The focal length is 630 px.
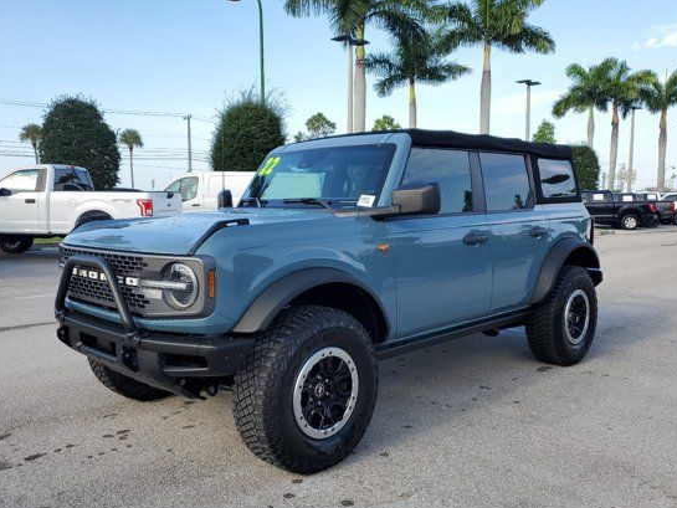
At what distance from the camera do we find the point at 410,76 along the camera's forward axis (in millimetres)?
38688

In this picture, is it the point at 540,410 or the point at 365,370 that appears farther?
the point at 540,410

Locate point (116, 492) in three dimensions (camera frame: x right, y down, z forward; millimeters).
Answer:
(-1094, 1173, 3088)

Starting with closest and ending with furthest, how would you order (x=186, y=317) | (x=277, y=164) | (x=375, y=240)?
1. (x=186, y=317)
2. (x=375, y=240)
3. (x=277, y=164)

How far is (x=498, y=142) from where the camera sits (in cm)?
490

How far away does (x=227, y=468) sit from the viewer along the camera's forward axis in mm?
3343

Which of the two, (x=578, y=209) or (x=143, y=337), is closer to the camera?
(x=143, y=337)

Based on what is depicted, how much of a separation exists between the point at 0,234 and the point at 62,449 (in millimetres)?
12008

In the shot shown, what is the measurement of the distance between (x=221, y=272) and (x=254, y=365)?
0.50 metres

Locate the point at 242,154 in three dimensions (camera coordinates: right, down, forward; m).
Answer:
(-3.20, -3.32, 21.10)

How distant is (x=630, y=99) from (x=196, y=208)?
43.0 metres

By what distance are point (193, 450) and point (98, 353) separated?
0.77 meters

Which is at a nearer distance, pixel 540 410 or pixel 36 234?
pixel 540 410

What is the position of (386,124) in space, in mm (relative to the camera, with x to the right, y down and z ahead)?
(5872, -15661, 76633)

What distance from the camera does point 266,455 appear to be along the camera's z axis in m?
3.15

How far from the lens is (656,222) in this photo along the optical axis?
29845 millimetres

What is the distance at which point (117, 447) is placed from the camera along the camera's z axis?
3620 millimetres

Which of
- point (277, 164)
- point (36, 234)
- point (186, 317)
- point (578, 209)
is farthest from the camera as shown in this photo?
point (36, 234)

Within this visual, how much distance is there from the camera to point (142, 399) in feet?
14.4

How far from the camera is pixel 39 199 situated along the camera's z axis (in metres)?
13.7

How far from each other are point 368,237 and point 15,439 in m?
2.43

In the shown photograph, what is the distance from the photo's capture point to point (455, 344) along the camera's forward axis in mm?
6119

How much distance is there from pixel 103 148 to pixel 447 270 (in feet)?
70.0
